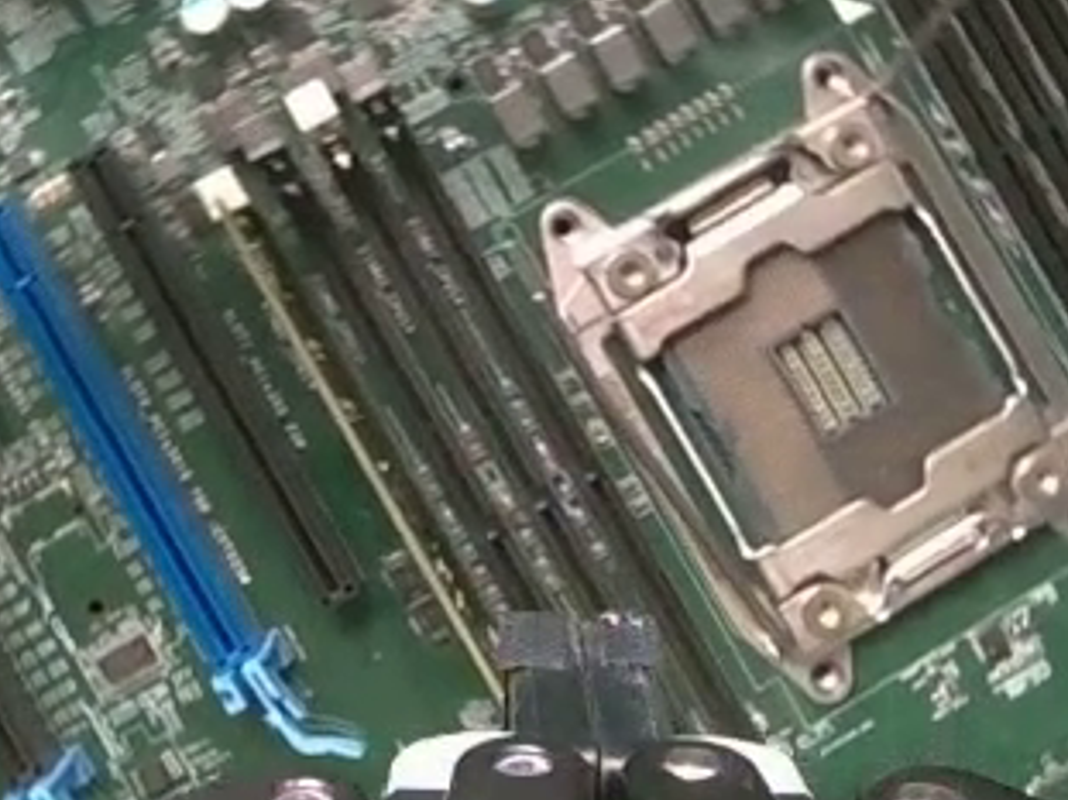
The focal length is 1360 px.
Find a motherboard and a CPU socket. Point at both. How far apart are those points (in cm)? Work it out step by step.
Motherboard: pixel (609, 139), depth ~ 24.9 cm
CPU socket: pixel (822, 355), depth ~ 24.7 cm
Difference across the image ~ 5.5 cm
Depth difference = 24.9 - 24.7 = 0.2 cm
Distance = sqrt(difference across the image**2 + depth difference**2) = sqrt(5.5**2 + 0.2**2) = 5.5 cm
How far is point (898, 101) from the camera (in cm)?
25.0
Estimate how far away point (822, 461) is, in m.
0.245
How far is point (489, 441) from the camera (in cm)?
24.2
